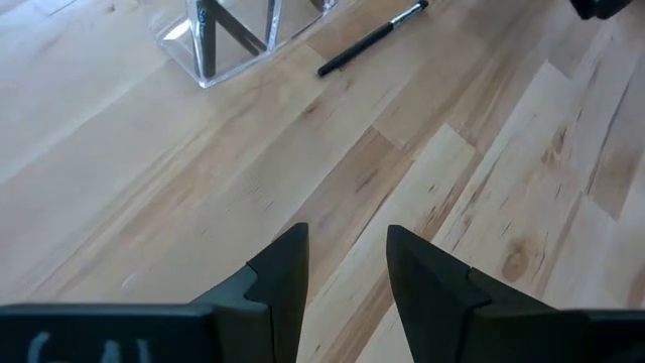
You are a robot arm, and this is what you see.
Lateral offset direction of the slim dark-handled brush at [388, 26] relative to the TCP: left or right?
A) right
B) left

A) right

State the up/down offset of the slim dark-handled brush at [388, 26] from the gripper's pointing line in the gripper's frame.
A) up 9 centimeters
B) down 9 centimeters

A) up 9 centimeters

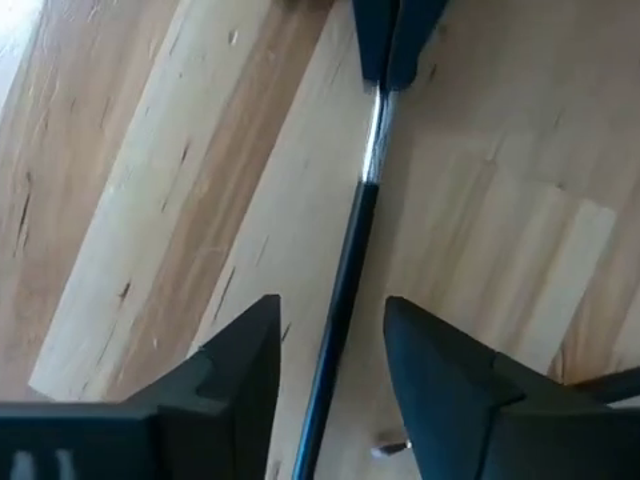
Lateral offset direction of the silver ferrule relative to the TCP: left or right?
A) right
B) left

A) right

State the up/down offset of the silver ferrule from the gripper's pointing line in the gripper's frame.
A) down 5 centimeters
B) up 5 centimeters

B) up 5 centimeters

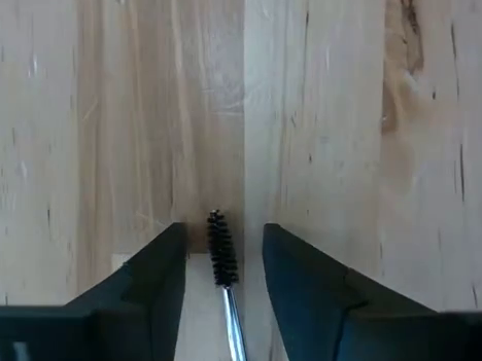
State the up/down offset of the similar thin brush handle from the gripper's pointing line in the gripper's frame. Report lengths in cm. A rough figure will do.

Down 2 centimeters.

